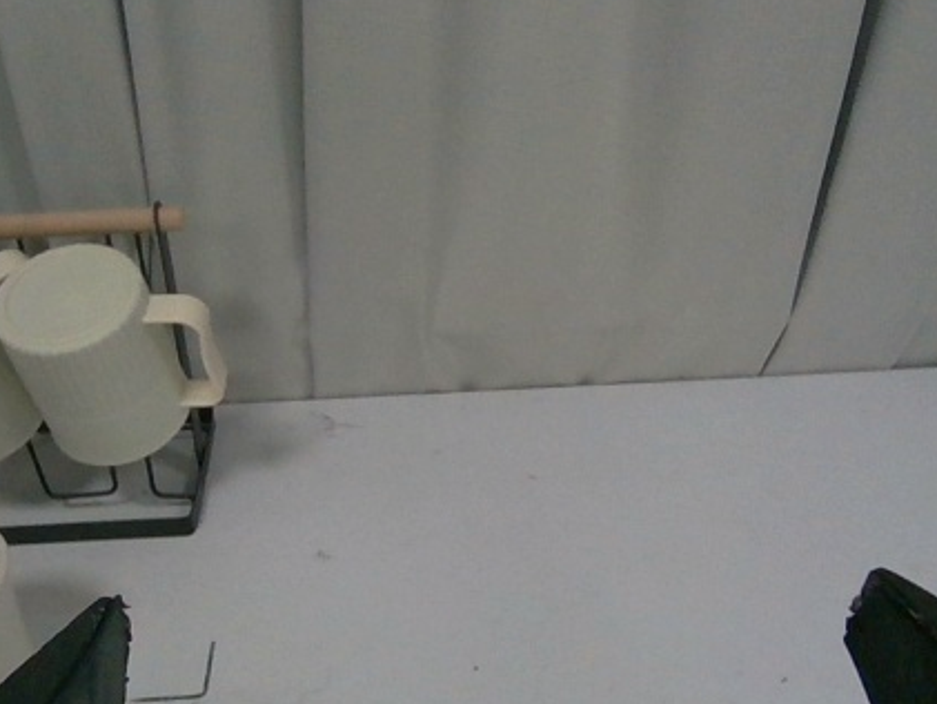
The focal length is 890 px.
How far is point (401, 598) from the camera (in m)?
0.473
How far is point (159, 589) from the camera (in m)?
0.483
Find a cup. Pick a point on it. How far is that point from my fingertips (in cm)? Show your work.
Where the fingertips would meet: pixel (452, 602), depth ≈ 10.0 cm
Cup: pixel (81, 326), depth ≈ 42.2 cm
Ahead = object depth − fingertip depth = 42.2 − 10.0 = 32.2 cm
Right of the fingertips ≈ -15.2 cm
Down from the fingertips ≈ -5.9 cm
Straight-line distance = √(ahead² + right² + down²) = √(32.2² + (-15.2)² + (-5.9)²) = 36.1 cm
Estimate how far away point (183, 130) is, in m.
0.514
